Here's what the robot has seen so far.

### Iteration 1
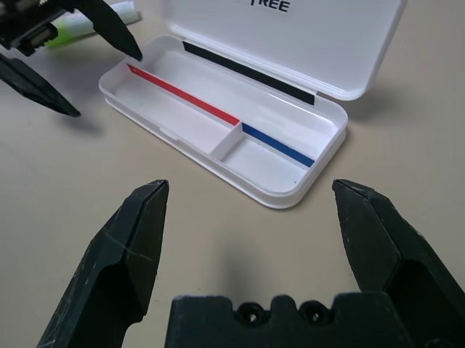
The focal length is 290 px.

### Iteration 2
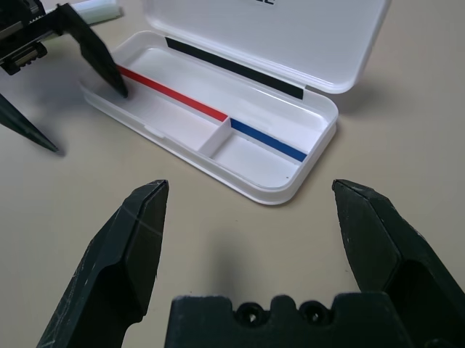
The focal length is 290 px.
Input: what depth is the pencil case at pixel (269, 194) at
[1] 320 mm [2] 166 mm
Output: 2
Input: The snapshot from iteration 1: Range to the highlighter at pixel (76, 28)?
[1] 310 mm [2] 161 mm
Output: 1
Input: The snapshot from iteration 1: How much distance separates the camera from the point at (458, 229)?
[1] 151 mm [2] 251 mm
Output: 1
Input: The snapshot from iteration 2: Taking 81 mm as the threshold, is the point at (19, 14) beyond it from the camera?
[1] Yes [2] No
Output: 1
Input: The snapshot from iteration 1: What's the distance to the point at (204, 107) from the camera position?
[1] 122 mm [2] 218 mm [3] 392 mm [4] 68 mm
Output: 2
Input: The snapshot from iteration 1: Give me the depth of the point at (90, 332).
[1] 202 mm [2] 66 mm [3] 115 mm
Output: 2
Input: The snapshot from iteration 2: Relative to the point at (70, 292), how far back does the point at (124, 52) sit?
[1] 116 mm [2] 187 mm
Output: 2
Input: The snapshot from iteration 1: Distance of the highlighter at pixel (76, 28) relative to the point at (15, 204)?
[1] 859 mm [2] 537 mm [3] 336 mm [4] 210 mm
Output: 4
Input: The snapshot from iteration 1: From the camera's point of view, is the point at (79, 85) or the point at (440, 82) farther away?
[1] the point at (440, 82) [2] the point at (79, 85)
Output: 2
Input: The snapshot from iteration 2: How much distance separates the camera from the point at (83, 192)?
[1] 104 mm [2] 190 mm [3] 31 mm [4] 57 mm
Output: 2
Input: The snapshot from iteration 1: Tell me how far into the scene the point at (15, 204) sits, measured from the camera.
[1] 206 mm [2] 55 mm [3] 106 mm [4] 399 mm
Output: 1
